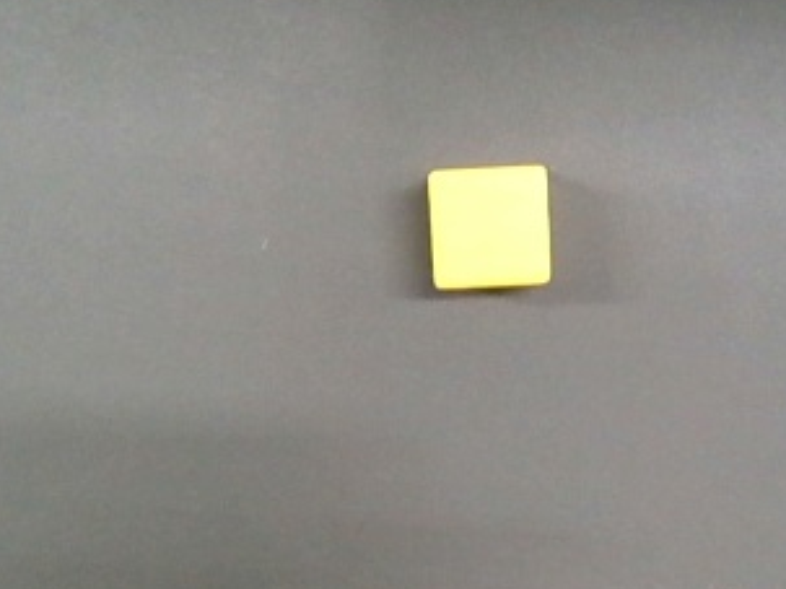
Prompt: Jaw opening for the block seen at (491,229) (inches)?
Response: Around 2.1in.

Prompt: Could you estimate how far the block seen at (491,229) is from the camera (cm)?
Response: Around 42.5cm.

